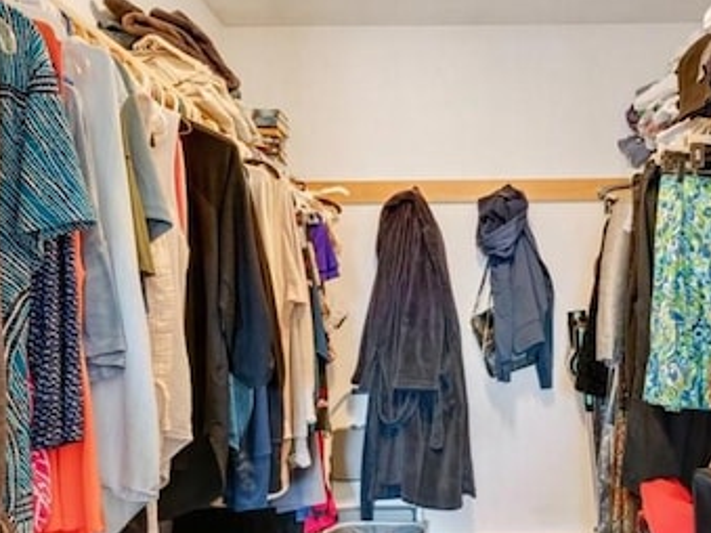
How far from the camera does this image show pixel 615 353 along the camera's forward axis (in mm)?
1910

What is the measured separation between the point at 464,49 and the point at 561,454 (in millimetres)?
1785

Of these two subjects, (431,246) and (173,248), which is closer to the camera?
(173,248)

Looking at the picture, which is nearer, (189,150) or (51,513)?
(51,513)

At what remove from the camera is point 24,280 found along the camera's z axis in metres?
0.79

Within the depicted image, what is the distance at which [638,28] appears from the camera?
98.4 inches

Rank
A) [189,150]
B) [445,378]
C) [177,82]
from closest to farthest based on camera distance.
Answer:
[189,150] → [177,82] → [445,378]

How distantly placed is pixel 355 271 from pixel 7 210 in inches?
76.2

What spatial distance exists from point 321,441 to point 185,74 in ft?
3.56

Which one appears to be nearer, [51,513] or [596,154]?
[51,513]

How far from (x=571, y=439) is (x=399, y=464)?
764 millimetres

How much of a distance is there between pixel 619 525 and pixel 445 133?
5.58ft

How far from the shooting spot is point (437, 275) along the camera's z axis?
2.46 m

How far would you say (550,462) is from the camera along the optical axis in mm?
2484

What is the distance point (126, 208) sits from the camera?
99 centimetres

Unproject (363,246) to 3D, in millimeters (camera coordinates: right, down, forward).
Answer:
(56, -77, 2684)

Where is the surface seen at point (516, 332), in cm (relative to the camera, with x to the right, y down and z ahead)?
(66, 27, 239)

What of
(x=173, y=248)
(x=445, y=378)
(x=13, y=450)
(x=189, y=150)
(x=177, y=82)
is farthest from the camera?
(x=445, y=378)

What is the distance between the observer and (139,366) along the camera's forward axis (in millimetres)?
946

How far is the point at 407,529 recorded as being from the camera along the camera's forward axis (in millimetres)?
2311

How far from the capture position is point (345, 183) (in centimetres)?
271

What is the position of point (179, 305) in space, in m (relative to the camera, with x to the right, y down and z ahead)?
(-0.28, 0.07, 1.11)

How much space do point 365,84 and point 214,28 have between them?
64 cm
